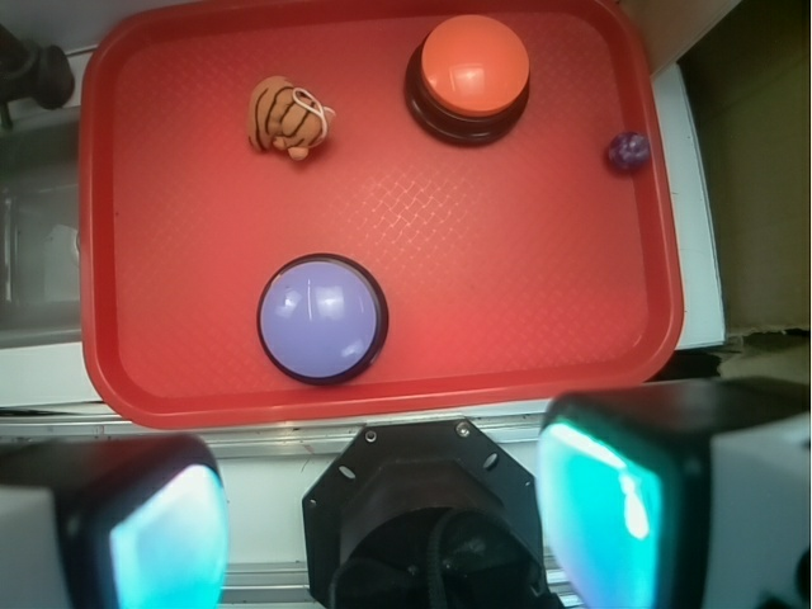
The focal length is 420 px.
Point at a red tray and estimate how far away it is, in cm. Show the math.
Location: (508, 292)
Edges: (82, 222), (666, 180)
Span in the image = √((666 - 82)² + (222 - 180)²) = 586 px
Real span ≈ 40.8 cm
Depth = focal length × real span / span in the image = 420 × 40.8 / 586 = 29.2 cm
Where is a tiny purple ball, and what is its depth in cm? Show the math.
Location: (628, 151)
Edges: (607, 152), (650, 152)
Span in the image = 650 - 607 = 43 px
Real span ≈ 2.8 cm
Depth = focal length × real span / span in the image = 420 × 2.8 / 43 = 27.3 cm
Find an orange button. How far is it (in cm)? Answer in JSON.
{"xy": [470, 66], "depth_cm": 25.9}
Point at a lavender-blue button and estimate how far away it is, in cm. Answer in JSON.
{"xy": [320, 316], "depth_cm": 24.6}
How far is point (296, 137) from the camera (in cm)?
26.5
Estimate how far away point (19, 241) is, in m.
0.301
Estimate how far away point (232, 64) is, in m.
0.295
